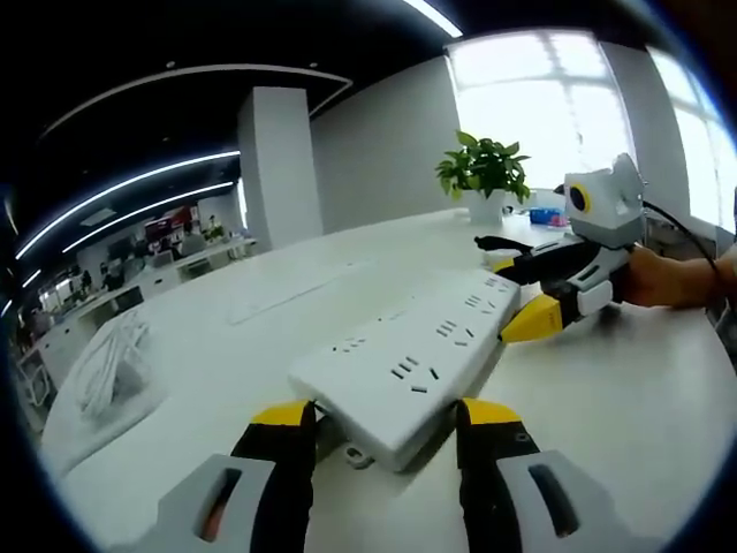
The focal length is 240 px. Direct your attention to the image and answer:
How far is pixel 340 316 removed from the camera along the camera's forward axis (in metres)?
0.26

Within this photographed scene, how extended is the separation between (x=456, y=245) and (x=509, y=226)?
377 millimetres

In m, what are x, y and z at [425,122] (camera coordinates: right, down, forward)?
(0.474, -1.721, 2.060)

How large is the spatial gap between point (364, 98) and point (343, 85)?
36.3 centimetres

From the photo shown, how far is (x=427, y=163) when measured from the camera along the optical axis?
2239 mm

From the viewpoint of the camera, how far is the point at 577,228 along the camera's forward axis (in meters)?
0.17

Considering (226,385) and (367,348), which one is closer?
(367,348)

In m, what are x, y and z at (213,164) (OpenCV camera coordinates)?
(-3.358, -2.538, 3.605)

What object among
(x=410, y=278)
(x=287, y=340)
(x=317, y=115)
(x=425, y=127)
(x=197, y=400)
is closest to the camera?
(x=197, y=400)

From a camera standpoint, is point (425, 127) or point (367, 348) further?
point (425, 127)

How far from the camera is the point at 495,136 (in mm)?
1733

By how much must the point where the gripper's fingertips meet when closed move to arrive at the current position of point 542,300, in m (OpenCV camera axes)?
(0.114, -0.043, 0.016)

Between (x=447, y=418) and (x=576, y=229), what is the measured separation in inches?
8.50

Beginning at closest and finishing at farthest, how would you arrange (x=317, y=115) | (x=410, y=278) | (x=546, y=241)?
(x=410, y=278) → (x=546, y=241) → (x=317, y=115)

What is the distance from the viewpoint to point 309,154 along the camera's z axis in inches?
96.10

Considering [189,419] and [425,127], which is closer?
[189,419]

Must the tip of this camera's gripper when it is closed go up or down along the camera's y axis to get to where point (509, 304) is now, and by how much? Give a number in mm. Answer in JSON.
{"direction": "up", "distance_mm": 38}

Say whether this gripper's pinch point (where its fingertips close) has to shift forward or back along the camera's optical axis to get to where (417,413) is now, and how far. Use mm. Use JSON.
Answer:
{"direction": "back", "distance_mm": 40}

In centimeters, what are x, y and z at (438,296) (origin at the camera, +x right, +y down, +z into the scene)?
(4.2, 0.5, 17.2)

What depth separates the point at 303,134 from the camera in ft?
7.62

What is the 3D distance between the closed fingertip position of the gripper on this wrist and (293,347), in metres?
0.11

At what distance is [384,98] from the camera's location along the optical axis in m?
2.21

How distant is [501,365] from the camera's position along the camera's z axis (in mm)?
146

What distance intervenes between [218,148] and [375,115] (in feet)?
9.57

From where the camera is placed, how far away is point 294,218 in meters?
2.47

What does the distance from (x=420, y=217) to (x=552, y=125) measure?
1663mm

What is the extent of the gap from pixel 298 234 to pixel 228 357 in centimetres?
255.5
